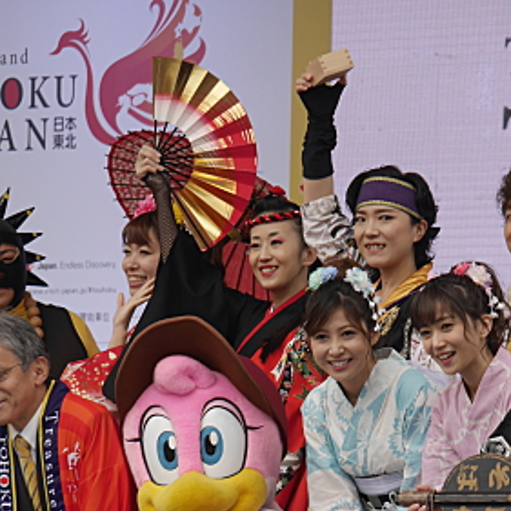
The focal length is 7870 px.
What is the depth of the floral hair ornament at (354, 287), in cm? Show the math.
Edges: (305, 311), (379, 311)
Actual size ≈ 16.5 cm
Apparent size = 379 − 305 = 74 px
Distance = focal length × actual size ÷ apparent size = 7870 × 16.5 ÷ 74 = 1754.8 cm
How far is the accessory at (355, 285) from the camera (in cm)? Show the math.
Edges: (305, 311), (380, 311)
Actual size ≈ 16.5 cm
Apparent size = 380 − 305 = 75 px
Distance = focal length × actual size ÷ apparent size = 7870 × 16.5 ÷ 75 = 1731.4 cm
